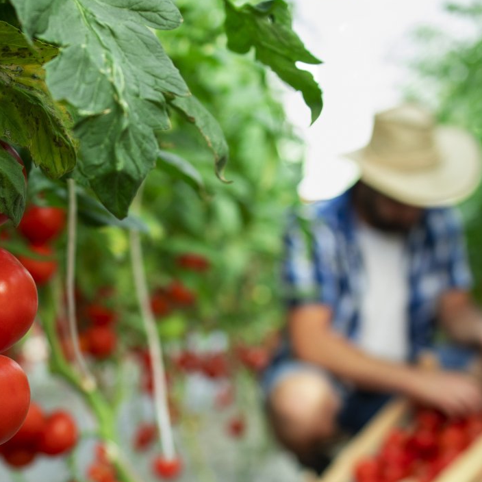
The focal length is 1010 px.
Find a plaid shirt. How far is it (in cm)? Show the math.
Location: (347, 270)
Edge pixels: (283, 261), (470, 275)
Span in pixels = sqrt((470 - 283)^2 + (275 - 261)^2) = 188 px
Real span: about 47.5 cm
Depth = focal length * real span / span in pixels = 1010 * 47.5 / 188 = 255.2 cm
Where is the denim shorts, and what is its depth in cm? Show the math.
Location: (357, 397)
Edge pixels: (263, 392), (472, 361)
Span in pixels = sqrt((472 - 263)^2 + (392 - 361)^2) = 211 px
Real span: about 54.2 cm
Depth = focal length * real span / span in pixels = 1010 * 54.2 / 211 = 259.4 cm
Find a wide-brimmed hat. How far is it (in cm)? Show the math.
Location: (420, 158)
Edge pixels: (348, 153), (481, 176)
Span in pixels = sqrt((481 - 348)^2 + (176 - 153)^2) = 135 px
Real span: about 33.6 cm
Depth = focal length * real span / span in pixels = 1010 * 33.6 / 135 = 251.4 cm
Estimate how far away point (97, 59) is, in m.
1.114
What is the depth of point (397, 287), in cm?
263.4
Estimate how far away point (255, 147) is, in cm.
189.9
